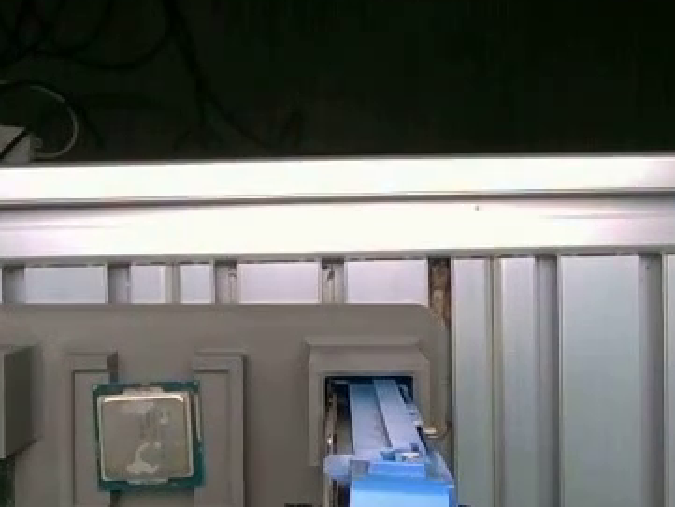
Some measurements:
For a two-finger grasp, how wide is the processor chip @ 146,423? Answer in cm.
Best guess: 3.5 cm.

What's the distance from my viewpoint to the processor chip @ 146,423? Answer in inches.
Estimated at 10.1 in.

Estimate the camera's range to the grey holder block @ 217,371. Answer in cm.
Roughly 26.0 cm.

